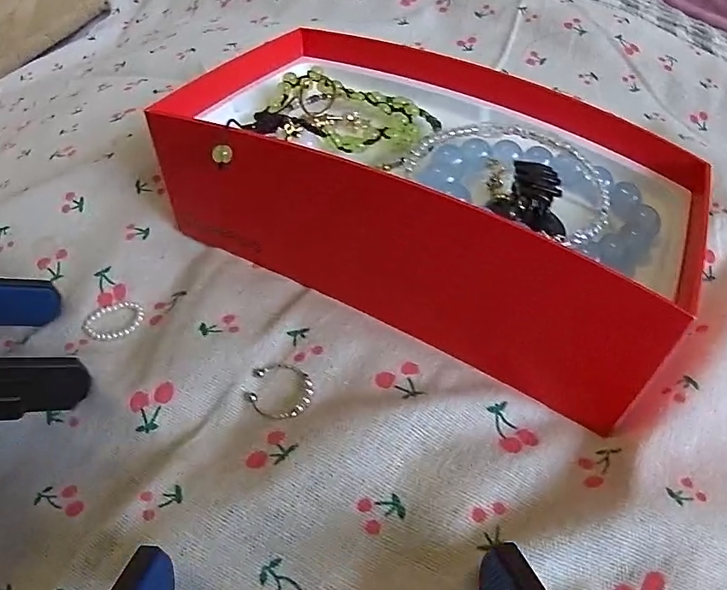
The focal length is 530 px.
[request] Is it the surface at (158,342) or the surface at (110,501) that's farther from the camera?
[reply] the surface at (158,342)
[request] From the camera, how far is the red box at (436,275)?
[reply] roughly 14.5 cm
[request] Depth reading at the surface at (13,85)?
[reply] roughly 39.9 cm
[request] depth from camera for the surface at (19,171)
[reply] roughly 25.6 cm
